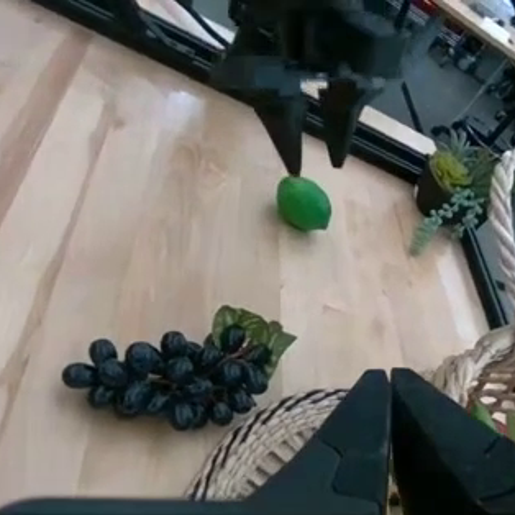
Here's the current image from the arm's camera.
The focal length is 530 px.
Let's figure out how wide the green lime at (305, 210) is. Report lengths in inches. Just about 2.2 in.
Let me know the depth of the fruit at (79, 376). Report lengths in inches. I'd say 12.9 in.
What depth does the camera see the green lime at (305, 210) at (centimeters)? Estimated at 55.4 cm.
